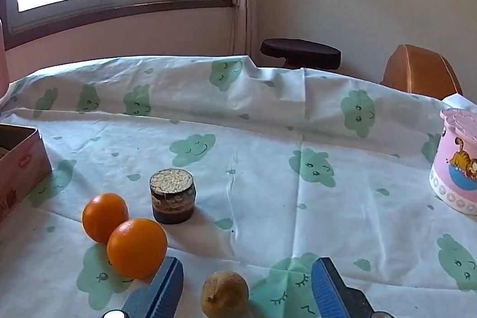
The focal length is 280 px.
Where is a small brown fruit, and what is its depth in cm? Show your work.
Position in the image: (225, 295)
Edge pixels: (200, 296), (248, 296)
Span in the image = 248 − 200 = 48 px
Real span ≈ 2.5 cm
Distance from the camera = focal length × real span ÷ span in the image = 280 × 2.5 ÷ 48 = 14.6 cm
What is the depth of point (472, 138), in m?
0.191
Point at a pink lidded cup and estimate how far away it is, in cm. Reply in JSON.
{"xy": [472, 169], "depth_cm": 19.9}
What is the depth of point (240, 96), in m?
0.324
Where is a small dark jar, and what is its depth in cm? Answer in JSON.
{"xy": [173, 196], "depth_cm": 18.7}
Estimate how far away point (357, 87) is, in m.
0.320
